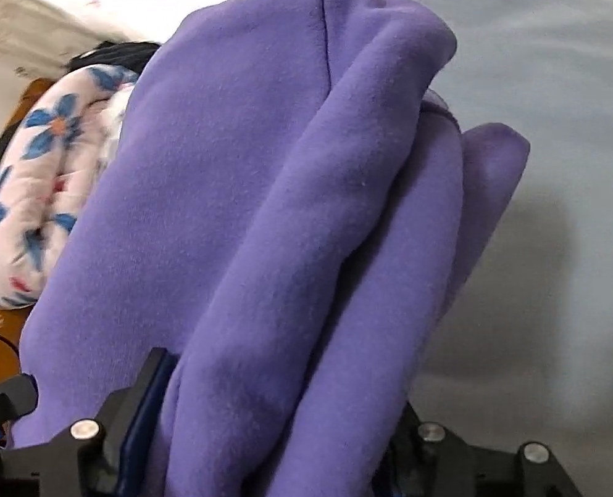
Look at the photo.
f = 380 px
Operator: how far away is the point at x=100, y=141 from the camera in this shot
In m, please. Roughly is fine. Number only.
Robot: 0.86
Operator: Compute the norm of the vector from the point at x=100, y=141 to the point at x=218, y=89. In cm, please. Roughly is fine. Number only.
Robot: 93
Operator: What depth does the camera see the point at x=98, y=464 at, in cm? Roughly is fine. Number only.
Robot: 6
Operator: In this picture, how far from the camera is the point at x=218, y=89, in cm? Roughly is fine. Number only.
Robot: 12
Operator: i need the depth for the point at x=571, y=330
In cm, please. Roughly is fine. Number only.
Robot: 18
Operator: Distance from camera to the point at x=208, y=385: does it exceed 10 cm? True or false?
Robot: false
